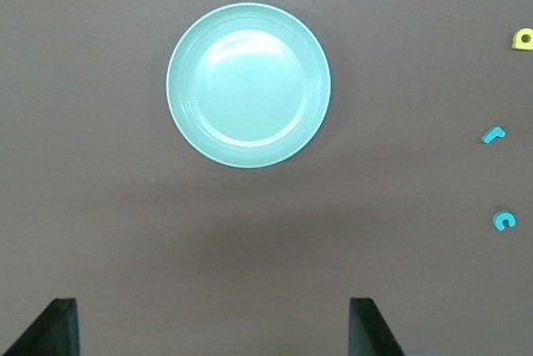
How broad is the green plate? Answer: About 19.6 centimeters.
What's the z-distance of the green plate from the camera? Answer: About 56.8 centimeters.
